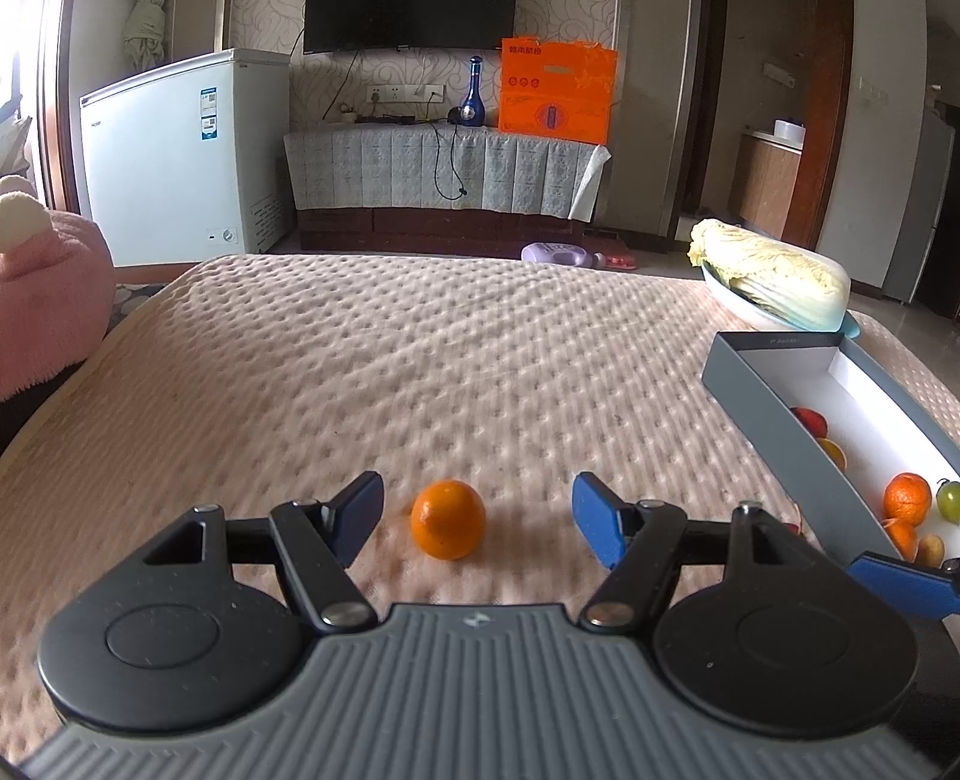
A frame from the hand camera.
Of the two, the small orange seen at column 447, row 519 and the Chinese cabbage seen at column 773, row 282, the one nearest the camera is the small orange.
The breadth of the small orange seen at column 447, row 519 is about 1.3 in.
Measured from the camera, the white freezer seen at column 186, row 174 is 50.9 in away.
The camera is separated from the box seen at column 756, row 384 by 9.6 in.
